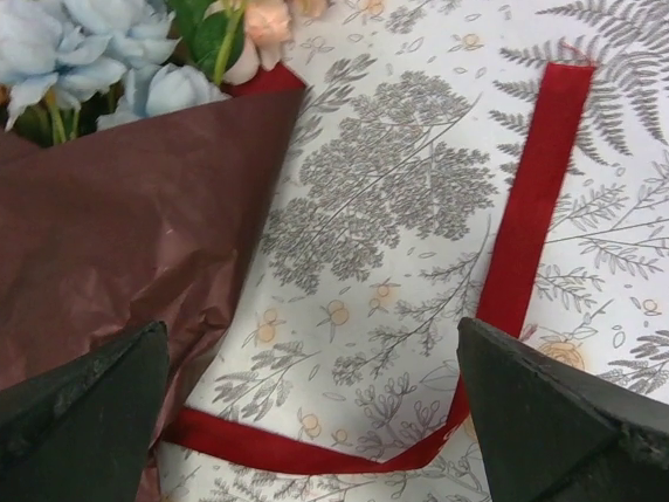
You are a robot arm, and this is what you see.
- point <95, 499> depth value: 9.6 centimeters
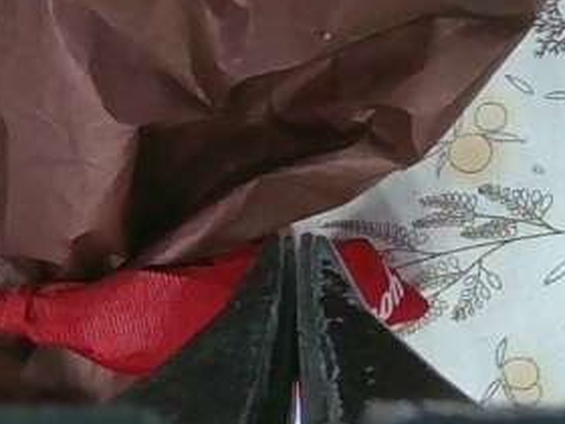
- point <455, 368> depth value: 23.9 centimeters
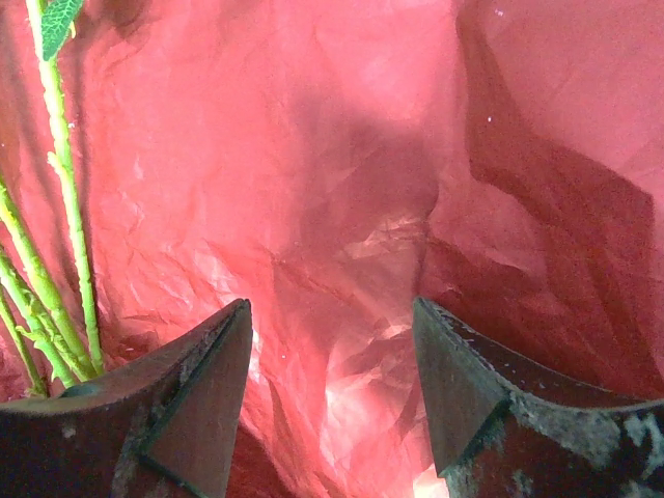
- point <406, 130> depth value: 13.2 centimeters
